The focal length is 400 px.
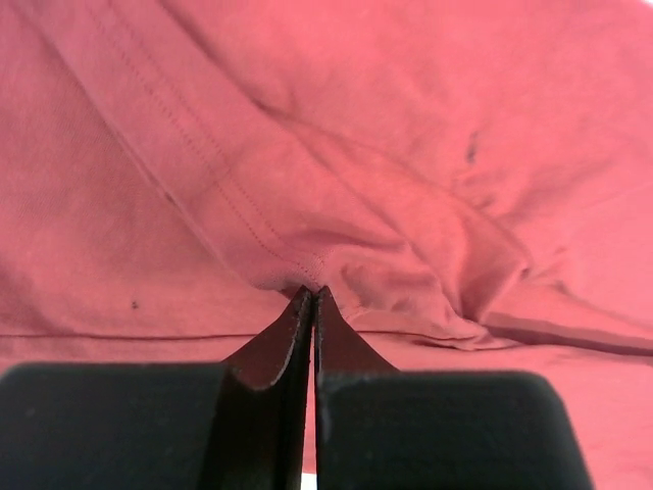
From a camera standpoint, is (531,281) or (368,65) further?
(531,281)

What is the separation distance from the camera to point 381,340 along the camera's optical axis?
181 mm

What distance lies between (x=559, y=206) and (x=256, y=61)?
0.14 meters

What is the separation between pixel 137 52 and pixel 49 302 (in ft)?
0.34

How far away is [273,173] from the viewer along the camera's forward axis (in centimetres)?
14.7

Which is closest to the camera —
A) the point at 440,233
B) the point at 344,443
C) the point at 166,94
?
the point at 344,443

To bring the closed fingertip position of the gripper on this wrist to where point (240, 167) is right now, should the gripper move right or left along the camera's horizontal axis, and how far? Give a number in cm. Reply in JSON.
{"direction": "left", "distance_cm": 2.6}

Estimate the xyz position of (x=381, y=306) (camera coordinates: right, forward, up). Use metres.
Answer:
(0.020, 0.164, -0.024)

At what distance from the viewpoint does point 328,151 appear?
0.15m

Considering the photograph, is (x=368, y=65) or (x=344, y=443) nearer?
(x=344, y=443)

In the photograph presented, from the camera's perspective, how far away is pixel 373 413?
0.03 metres

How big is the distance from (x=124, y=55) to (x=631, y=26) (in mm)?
189

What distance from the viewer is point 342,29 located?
0.14 m

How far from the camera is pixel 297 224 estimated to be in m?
0.15

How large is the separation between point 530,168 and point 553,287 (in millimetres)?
67

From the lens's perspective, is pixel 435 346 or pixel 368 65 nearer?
pixel 368 65

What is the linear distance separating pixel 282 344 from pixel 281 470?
0.104 feet

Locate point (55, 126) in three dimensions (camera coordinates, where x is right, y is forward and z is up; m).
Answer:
(-0.097, 0.137, 0.043)

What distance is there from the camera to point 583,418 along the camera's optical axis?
0.771 ft

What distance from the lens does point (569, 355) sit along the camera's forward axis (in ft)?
0.67

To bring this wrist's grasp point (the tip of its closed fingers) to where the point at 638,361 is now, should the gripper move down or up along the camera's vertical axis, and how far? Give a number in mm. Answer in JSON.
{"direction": "down", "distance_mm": 39}

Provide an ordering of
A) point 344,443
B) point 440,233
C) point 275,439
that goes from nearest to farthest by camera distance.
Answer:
point 344,443 → point 275,439 → point 440,233

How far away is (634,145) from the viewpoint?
17.1 cm

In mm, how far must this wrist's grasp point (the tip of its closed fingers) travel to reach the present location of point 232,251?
38

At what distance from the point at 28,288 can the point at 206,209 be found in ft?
0.27

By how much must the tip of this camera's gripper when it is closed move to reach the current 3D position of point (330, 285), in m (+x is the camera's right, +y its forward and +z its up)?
(0.007, 0.007, 0.010)

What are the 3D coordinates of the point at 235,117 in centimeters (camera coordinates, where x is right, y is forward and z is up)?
(-3.5, 14.1, 4.6)
